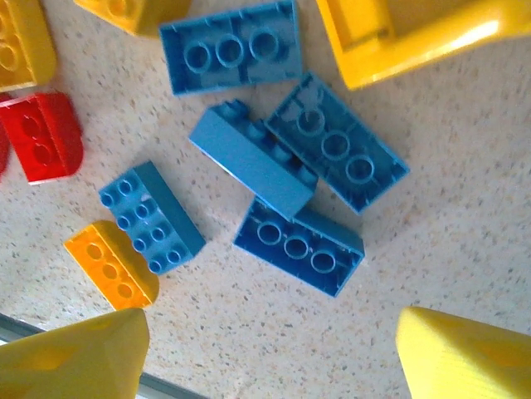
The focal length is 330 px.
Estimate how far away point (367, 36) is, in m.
0.114
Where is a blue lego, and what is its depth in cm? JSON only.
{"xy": [238, 143], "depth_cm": 15.0}
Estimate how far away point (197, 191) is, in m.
0.199
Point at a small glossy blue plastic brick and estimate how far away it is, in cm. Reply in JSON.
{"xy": [246, 46], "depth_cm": 14.4}
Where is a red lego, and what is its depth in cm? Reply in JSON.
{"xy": [41, 124], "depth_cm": 18.3}
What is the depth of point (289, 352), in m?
0.226
